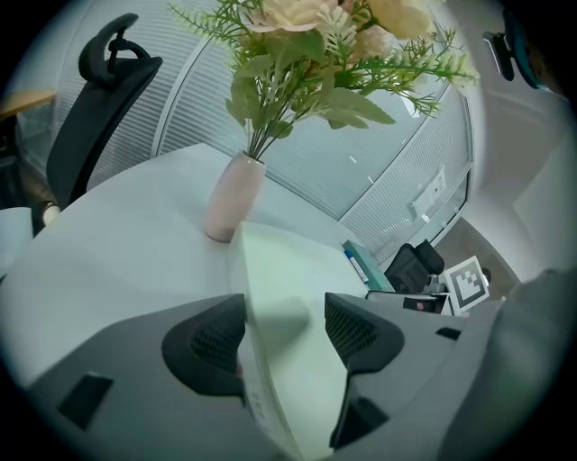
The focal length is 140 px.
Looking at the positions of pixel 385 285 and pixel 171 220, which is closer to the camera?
pixel 171 220

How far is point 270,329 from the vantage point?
101 millimetres

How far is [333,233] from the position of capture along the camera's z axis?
1.972ft

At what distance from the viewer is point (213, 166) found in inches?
15.32

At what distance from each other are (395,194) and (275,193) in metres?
0.921

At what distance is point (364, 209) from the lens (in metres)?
0.890

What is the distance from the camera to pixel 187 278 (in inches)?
5.44

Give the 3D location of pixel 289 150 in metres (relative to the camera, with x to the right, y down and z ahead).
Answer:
(0.003, -0.365, 0.584)

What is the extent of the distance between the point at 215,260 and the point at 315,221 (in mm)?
458

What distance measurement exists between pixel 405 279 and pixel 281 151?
54.34 inches

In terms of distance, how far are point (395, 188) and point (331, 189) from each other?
21.00 inches

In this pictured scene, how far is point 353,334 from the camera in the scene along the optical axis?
0.057 m

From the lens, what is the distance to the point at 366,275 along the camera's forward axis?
0.431 m

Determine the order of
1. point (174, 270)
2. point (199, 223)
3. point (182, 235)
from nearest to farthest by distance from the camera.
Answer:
point (174, 270) < point (182, 235) < point (199, 223)

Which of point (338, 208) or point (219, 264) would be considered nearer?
point (219, 264)

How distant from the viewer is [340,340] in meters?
0.067

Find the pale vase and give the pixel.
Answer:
[233,194]

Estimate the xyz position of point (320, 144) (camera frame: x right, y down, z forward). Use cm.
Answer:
(15.0, -40.5, 58.4)
